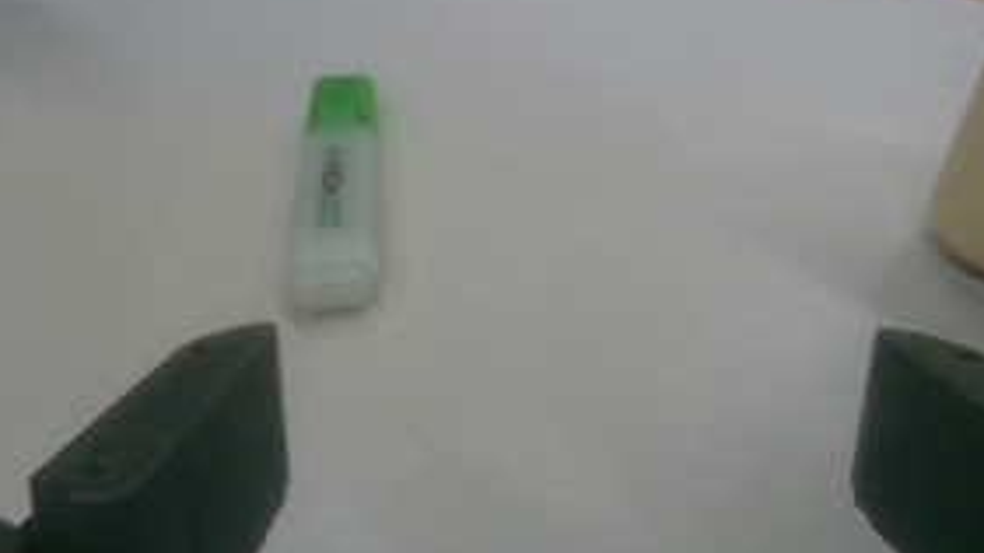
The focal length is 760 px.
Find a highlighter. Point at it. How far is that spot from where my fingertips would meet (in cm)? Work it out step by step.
Where the fingertips would meet: at (563, 355), depth ≈ 11.2 cm
Highlighter: at (337, 222), depth ≈ 22.1 cm
Forward = object depth − fingertip depth = 22.1 − 11.2 = 10.9 cm
Right of the fingertips ≈ -5.7 cm
Down from the fingertips ≈ -3.2 cm
Straight-line distance = √(forward² + right² + down²) = √(10.9² + (-5.7)² + (-3.2)²) = 12.7 cm
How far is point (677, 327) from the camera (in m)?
0.208
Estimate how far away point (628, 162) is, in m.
0.267
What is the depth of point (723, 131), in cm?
28.2
